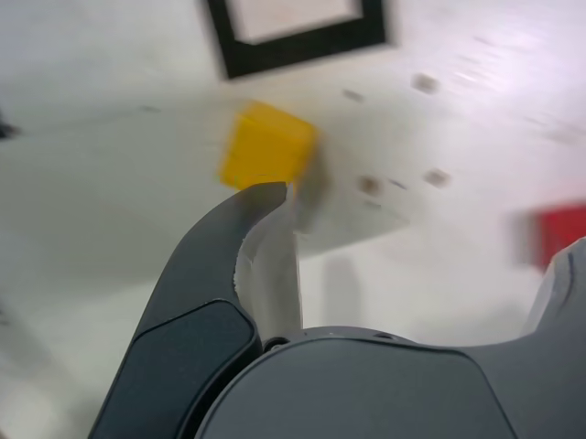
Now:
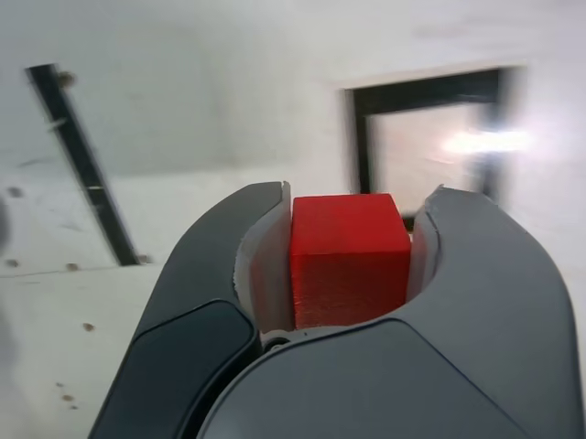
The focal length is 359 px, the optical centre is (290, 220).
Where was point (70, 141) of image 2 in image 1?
out of view
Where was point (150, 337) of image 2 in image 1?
on the gripper
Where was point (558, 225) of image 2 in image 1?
[484, 25]
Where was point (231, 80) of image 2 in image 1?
out of view
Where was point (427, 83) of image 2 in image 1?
out of view
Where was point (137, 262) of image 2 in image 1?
[5, 133]
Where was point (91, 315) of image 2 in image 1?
out of view
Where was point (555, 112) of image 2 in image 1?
out of view
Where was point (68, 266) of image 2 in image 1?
out of view
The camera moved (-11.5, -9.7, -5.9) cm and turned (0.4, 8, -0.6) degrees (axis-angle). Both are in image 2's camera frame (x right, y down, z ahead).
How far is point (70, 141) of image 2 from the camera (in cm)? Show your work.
In image 1: out of view, so can't triangulate
Depth ~ 23.7 cm
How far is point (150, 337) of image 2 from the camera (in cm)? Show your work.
In image 1: it moves with the camera, so can't triangulate
Depth ~ 6.9 cm
